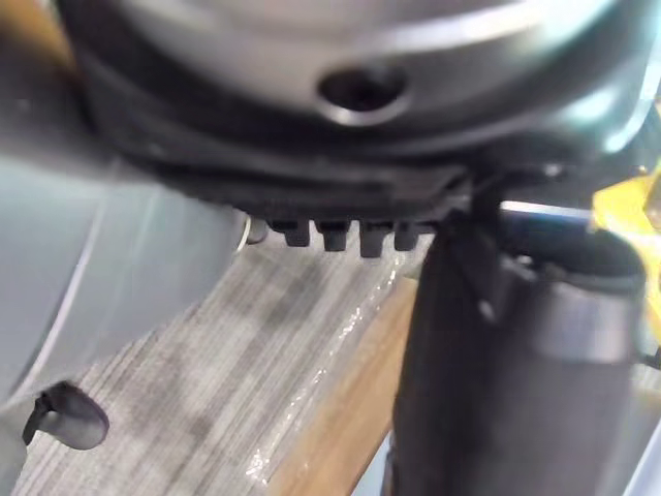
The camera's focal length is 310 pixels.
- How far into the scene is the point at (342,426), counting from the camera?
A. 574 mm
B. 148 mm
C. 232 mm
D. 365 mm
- A
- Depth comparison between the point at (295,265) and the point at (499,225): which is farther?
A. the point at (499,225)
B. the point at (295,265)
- B
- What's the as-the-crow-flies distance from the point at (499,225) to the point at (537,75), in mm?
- 20 mm
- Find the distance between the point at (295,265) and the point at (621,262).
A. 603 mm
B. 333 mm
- A
